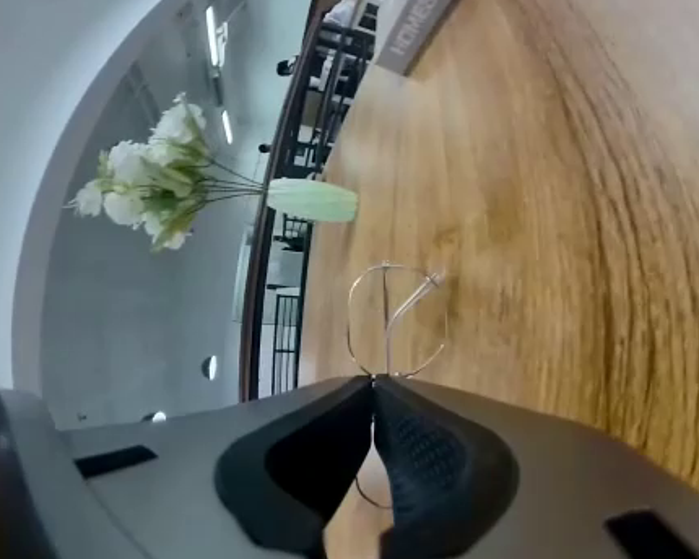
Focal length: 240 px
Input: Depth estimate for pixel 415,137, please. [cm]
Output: I'd estimate 19.2 cm.
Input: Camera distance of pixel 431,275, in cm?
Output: Roughly 15.5 cm.
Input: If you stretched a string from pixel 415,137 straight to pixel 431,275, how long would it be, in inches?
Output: They're about 5.1 in apart.
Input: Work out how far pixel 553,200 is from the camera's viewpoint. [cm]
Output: 7.4 cm, roughly.
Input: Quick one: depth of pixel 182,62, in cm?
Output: Somewhere near 269.2 cm.
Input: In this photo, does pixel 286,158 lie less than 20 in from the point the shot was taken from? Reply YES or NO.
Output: NO.
